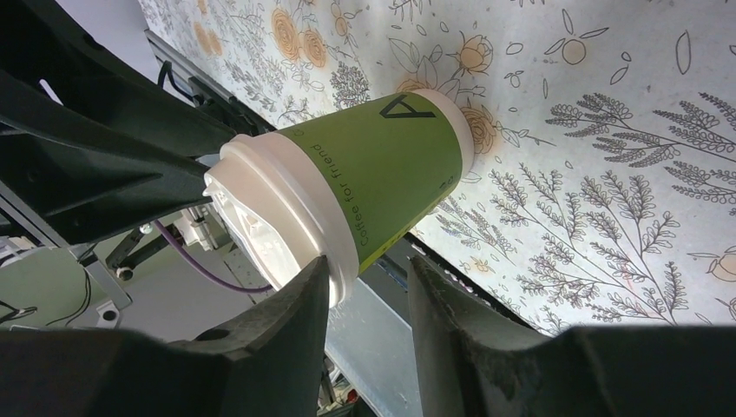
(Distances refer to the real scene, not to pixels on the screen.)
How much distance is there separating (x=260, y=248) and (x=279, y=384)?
0.126 m

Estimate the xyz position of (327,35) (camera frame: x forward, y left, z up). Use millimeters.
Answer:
(259, 30, 123)

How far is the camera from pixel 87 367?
0.103 ft

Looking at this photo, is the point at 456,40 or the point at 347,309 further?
the point at 347,309

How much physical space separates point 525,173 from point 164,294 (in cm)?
308.8

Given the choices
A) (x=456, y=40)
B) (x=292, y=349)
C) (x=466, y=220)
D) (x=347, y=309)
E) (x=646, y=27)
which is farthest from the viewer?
(x=347, y=309)

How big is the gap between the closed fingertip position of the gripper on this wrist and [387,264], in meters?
0.217

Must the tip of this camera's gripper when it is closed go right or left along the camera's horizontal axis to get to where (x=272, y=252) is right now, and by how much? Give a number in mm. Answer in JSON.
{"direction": "left", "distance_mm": 44}

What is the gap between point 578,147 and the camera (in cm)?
16.2

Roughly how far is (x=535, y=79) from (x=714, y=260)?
3.89 inches

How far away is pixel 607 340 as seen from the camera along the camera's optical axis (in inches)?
1.29

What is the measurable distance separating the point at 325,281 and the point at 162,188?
10.9 cm

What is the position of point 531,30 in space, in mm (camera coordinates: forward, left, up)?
(153, -66, 75)

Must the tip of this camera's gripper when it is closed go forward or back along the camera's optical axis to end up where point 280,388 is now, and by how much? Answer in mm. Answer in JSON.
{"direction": "back", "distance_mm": 83}

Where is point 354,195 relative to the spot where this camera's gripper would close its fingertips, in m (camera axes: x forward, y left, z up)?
(0.003, 0.006, 0.026)

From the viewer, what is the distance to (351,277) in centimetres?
15.3

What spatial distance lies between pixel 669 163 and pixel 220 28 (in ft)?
1.375

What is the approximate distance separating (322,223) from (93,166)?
0.110 meters

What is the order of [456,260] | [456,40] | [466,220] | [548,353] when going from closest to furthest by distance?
1. [548,353]
2. [456,40]
3. [466,220]
4. [456,260]

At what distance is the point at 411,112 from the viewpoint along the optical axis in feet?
0.611

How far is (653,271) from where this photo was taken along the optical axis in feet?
0.533

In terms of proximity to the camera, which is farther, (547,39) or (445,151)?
(445,151)

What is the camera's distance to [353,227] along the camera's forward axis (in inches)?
5.89

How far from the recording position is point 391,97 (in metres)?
0.196

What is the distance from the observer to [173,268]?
2860 mm

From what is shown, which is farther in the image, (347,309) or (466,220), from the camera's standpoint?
(347,309)

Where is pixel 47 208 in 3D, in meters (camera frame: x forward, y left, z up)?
(0.162, 0.141, 0.002)
